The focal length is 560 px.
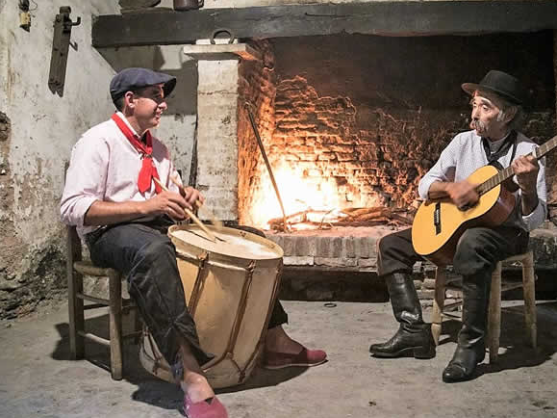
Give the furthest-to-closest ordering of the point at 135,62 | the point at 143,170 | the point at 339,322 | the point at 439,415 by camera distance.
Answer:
1. the point at 135,62
2. the point at 339,322
3. the point at 143,170
4. the point at 439,415

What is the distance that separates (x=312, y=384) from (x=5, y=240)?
2.63 meters

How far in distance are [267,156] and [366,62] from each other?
1.52 meters

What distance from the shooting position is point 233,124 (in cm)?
500

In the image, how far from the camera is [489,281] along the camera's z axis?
2890 mm

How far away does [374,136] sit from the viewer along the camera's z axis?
6.18 meters

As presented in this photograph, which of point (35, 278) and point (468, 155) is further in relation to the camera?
point (35, 278)

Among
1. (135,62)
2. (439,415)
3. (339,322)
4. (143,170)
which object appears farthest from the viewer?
(135,62)

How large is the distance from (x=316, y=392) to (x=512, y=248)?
1.32 metres

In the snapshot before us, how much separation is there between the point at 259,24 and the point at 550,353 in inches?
136

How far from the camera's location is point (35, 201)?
438 centimetres

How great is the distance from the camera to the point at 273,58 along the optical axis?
6.01 meters

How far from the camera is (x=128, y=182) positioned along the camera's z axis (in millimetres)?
2807

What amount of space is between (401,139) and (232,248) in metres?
4.05

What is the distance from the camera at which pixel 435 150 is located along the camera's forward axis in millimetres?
6034

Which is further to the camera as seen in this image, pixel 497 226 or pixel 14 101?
pixel 14 101

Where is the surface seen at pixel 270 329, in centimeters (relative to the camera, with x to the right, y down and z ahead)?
(-4, 65, 300)

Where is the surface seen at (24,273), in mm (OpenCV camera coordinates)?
(-1904, 479, 4231)

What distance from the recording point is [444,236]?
2.98 meters

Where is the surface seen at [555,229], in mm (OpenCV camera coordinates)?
(2393, 178, 4762)

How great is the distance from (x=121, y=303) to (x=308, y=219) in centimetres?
314

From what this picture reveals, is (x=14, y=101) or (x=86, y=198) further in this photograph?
(x=14, y=101)

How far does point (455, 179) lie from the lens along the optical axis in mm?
3236
